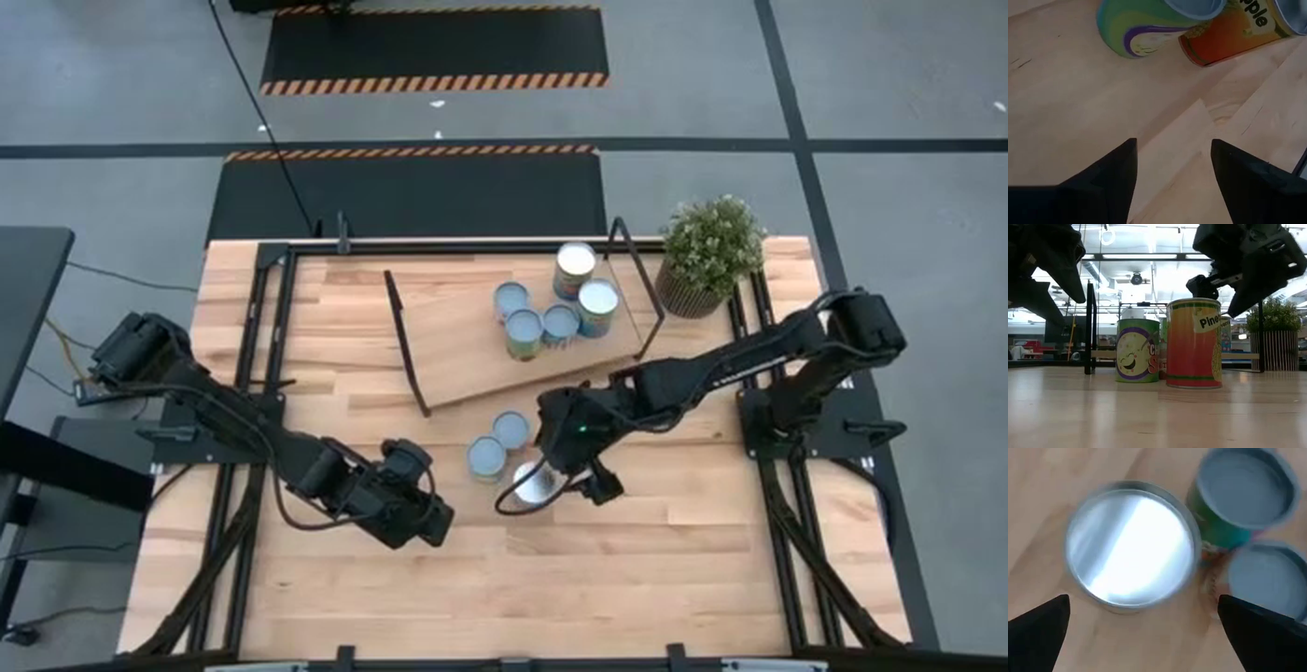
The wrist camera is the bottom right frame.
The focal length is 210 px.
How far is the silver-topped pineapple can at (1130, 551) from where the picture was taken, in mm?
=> about 104 mm
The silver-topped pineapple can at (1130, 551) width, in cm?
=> about 6.5 cm
